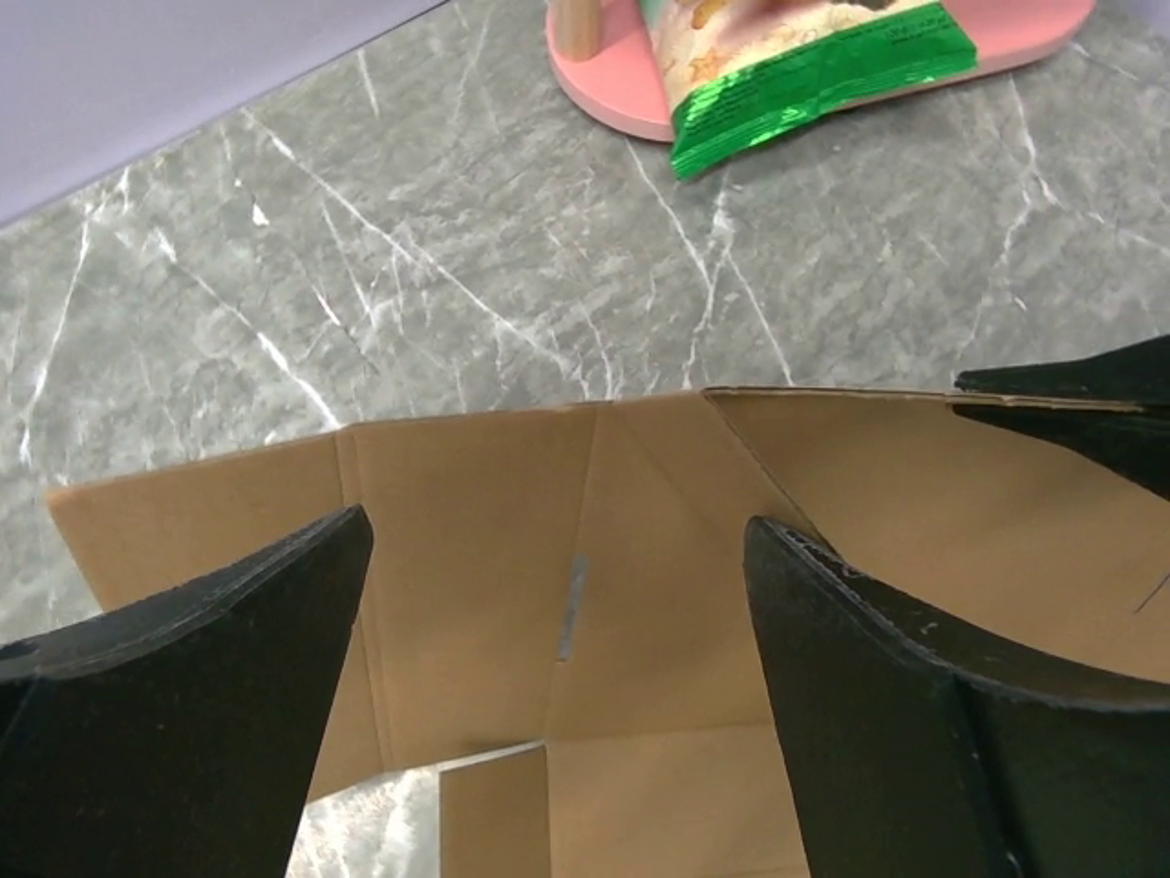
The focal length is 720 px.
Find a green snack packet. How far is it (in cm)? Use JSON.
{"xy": [754, 68], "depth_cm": 39.3}
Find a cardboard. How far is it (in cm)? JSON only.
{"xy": [615, 503], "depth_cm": 20.9}
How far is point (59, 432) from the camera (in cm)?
39.9
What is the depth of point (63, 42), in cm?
40.9
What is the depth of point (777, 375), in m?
0.412
